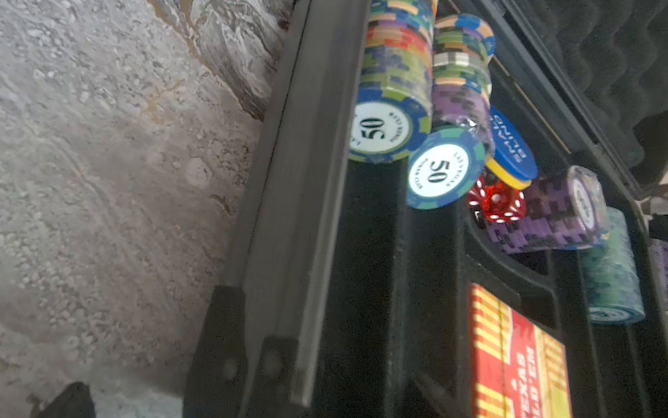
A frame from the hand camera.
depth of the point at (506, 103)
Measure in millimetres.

234 millimetres

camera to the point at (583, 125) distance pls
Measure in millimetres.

269 millimetres

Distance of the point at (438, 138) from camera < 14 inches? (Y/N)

Y

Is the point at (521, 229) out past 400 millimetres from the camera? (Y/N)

N

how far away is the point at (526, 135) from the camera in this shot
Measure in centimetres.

25.2 centimetres

